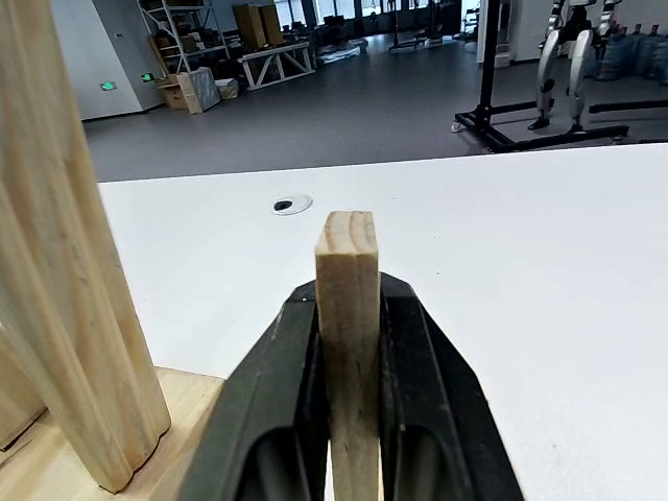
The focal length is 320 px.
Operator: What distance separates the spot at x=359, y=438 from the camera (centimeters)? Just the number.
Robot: 7.8
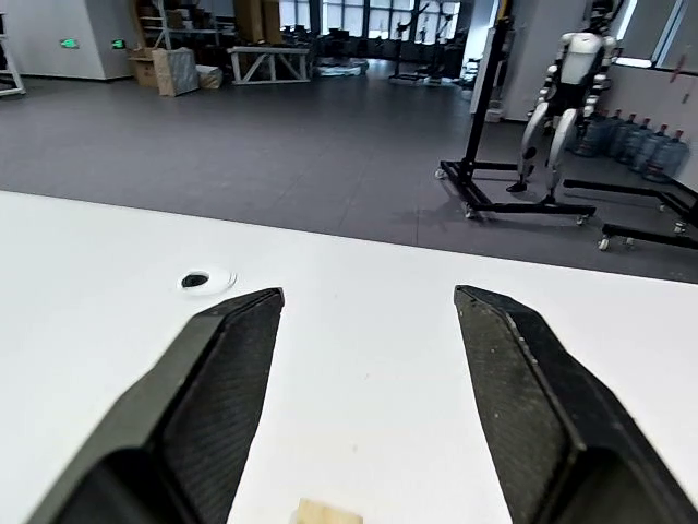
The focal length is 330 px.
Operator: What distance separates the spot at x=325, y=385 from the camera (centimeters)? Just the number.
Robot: 27.2
